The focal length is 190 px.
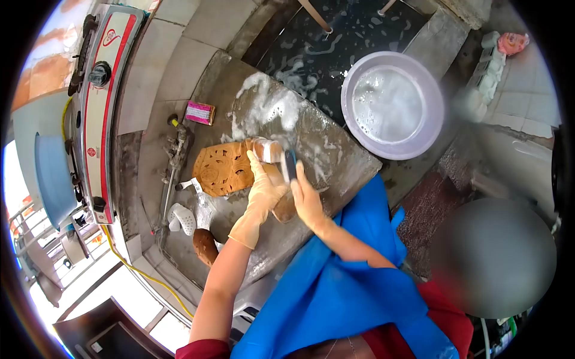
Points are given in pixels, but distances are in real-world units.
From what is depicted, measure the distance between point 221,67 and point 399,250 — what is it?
76.9 centimetres

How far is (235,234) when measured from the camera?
14.37 inches

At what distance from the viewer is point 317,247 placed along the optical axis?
0.435 meters

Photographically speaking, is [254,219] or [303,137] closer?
[254,219]

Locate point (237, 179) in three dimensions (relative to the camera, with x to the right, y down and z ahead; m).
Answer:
(-0.144, 0.022, 0.540)

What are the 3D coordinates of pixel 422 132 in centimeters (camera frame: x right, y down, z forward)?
(35.8, -10.4, 37.7)

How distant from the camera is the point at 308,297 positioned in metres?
0.243

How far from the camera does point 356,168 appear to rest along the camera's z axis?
447 mm

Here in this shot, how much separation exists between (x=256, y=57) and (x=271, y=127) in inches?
12.04

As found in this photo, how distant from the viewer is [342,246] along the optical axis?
0.390 m

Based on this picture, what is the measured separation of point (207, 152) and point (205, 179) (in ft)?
0.308

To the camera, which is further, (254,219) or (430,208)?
(430,208)

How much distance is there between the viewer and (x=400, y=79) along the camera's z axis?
0.382 m

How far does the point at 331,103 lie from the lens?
1.938 ft

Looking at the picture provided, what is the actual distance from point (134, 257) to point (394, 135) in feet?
4.405

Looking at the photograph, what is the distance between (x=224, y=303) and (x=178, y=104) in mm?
580

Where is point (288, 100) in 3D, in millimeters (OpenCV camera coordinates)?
(7, -192, 471)

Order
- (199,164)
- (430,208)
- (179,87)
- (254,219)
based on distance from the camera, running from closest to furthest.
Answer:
(254,219), (179,87), (199,164), (430,208)

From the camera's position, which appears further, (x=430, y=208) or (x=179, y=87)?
(x=430, y=208)

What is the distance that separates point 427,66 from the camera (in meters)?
0.360

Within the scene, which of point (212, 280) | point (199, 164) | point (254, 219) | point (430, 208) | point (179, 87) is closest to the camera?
point (212, 280)

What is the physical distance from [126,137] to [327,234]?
59.4cm

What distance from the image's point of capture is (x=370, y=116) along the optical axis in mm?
442
